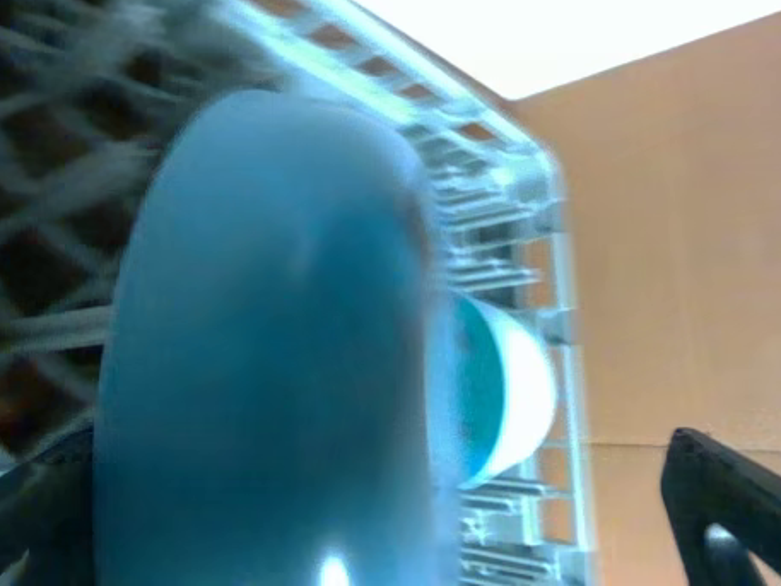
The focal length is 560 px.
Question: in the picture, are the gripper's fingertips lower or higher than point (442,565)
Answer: The gripper's fingertips are higher in the picture.

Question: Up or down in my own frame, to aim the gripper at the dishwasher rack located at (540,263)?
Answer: Shift down.

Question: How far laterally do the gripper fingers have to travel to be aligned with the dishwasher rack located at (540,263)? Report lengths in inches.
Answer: It's 5.2 in to the right.

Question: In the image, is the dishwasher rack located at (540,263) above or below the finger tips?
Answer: The dishwasher rack located at (540,263) appears above the finger tips in the image.

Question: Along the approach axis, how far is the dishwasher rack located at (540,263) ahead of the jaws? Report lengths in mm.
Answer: Estimated 377 mm.

